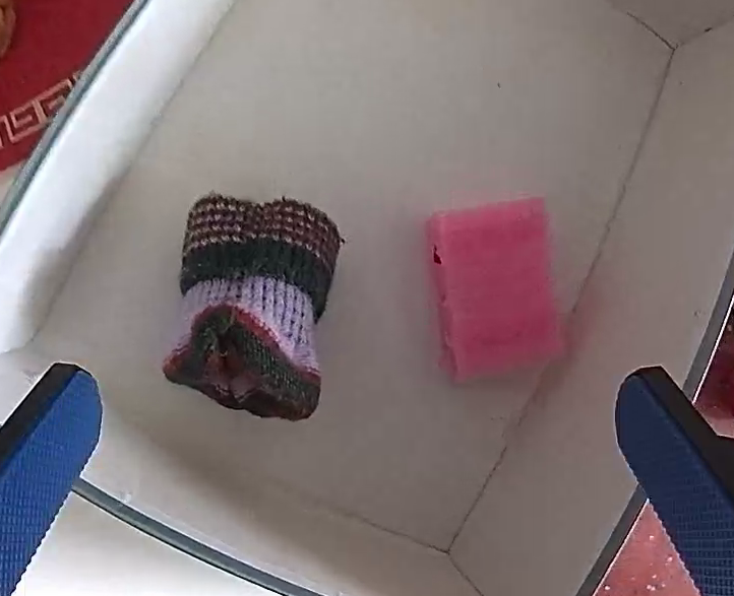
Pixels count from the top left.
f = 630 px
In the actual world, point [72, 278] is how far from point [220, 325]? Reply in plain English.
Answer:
About 9.5 cm apart.
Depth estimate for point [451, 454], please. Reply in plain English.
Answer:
26.8 cm from the camera.
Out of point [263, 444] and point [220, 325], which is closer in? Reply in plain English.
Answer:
That's point [220, 325].
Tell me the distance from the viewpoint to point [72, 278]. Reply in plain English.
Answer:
About 23.4 cm.
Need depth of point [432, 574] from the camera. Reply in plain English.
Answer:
Somewhere near 23.2 cm.
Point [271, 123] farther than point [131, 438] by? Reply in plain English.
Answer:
Depth difference is 3.8 cm.
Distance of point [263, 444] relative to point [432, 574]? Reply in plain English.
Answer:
The distance is about 8.6 cm.
